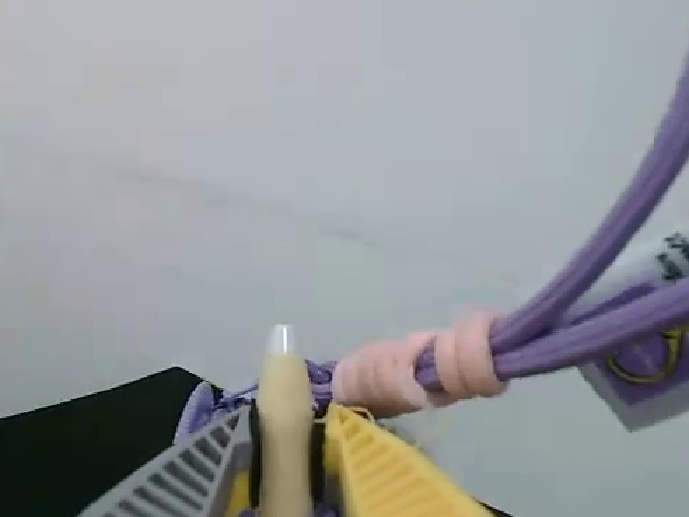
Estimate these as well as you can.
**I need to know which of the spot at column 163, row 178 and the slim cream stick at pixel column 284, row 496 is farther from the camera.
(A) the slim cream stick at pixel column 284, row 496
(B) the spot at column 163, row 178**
B

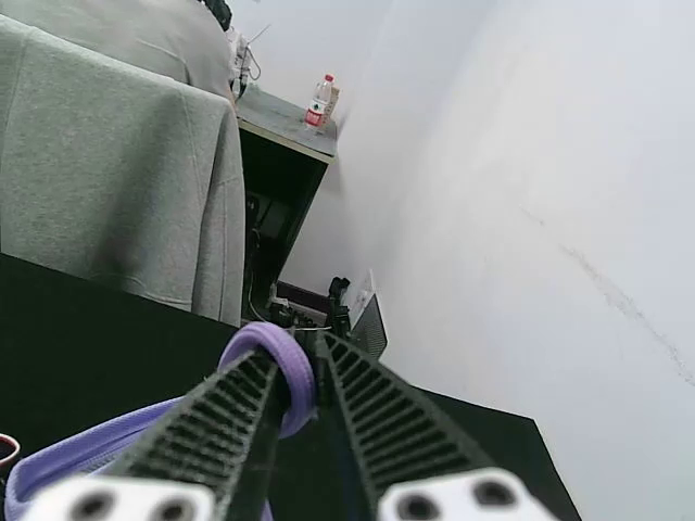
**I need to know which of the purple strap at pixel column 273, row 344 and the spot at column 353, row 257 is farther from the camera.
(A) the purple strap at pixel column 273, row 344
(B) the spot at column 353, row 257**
B

